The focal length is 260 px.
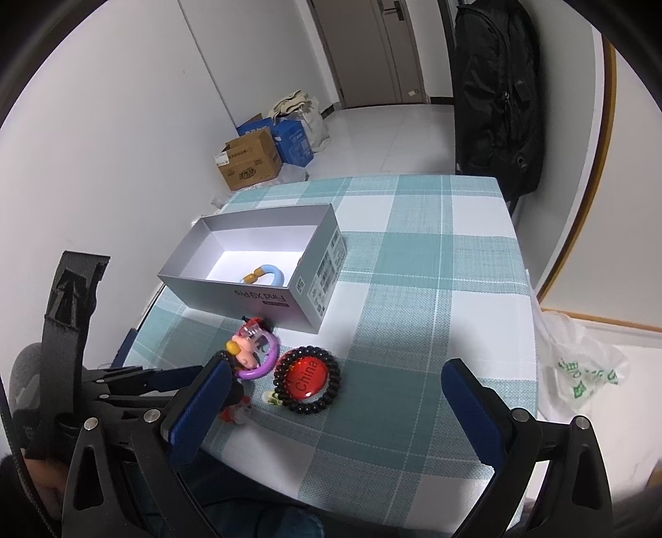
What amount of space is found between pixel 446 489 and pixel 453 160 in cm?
135.9

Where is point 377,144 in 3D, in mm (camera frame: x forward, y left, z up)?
(1381, -252, 876)

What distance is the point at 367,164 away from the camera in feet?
4.062

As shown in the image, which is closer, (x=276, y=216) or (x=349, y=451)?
(x=349, y=451)

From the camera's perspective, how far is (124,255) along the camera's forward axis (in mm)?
751

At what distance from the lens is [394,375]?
0.567ft

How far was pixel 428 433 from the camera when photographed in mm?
140

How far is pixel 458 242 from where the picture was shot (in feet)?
0.760

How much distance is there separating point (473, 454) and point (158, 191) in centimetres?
123.0

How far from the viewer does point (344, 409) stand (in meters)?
0.166

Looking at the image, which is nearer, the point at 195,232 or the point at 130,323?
the point at 195,232

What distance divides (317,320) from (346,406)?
74 millimetres

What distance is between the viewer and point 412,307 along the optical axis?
203mm

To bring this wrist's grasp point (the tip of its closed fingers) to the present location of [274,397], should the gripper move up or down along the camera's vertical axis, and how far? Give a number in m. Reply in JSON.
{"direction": "down", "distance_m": 0.047}

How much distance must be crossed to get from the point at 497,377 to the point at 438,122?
1919 millimetres

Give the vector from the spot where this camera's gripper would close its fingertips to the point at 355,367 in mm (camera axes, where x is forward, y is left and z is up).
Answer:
(55, -13, -24)

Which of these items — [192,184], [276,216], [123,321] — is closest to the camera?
[276,216]

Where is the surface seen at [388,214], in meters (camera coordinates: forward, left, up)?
(0.285, -0.060, 0.083)

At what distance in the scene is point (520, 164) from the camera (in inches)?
12.41

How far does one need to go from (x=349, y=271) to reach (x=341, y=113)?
2427 mm

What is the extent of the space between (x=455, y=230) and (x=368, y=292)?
11.6 cm

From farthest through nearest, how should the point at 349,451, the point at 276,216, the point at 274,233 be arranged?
the point at 274,233
the point at 276,216
the point at 349,451

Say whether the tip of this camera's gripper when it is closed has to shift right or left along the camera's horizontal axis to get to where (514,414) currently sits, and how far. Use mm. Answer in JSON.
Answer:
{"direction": "right", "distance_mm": 56}

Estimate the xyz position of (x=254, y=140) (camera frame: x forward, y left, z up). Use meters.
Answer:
(0.951, 0.365, 0.647)

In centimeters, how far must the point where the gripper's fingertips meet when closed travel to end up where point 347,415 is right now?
6.4

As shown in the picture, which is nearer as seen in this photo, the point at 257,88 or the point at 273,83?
the point at 257,88

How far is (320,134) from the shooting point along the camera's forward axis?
1.464 metres
